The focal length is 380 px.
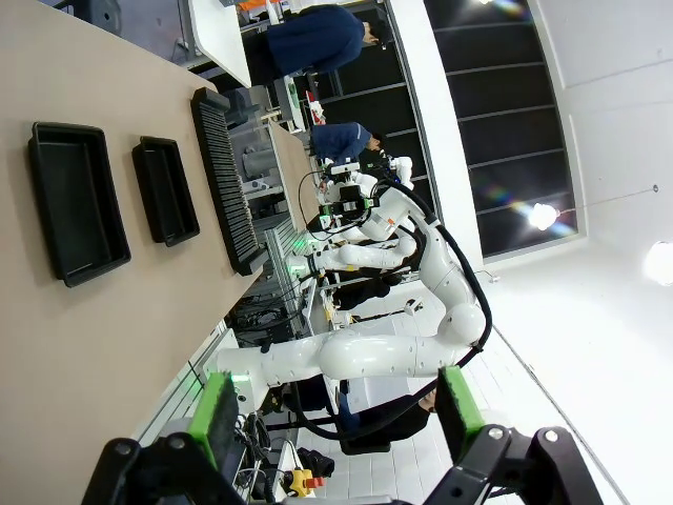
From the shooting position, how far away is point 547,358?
10.033 feet

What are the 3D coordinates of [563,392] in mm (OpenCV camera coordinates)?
(1863, 1108, 2601)

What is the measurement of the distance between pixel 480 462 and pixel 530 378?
136.58 inches

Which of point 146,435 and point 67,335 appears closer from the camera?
point 67,335

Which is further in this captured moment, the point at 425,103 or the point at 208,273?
the point at 425,103

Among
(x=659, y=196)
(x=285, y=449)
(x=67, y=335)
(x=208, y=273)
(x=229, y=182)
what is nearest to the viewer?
(x=67, y=335)

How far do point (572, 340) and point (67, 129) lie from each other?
391.1 cm

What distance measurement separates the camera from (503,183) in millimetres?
4900

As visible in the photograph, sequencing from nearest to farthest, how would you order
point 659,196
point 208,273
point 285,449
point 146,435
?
point 146,435 → point 208,273 → point 285,449 → point 659,196

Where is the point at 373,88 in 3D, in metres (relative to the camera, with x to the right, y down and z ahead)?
(0.507, -2.292, 4.796)

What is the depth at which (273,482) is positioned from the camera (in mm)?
1008

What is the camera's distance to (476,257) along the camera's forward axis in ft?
16.89

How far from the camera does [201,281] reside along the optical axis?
735 mm

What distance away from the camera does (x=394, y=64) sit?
4.68 metres

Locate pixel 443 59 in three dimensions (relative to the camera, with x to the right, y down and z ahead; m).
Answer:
(1.448, -2.690, 4.534)

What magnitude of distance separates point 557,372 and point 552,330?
647mm

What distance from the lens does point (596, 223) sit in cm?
436.9

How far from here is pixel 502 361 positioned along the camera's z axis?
3317 mm

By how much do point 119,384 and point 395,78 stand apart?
16.903 ft

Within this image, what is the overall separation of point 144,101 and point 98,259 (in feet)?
1.16

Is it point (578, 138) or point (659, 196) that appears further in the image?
point (578, 138)

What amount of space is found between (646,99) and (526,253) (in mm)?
2775

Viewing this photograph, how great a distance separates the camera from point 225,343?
1.06 m
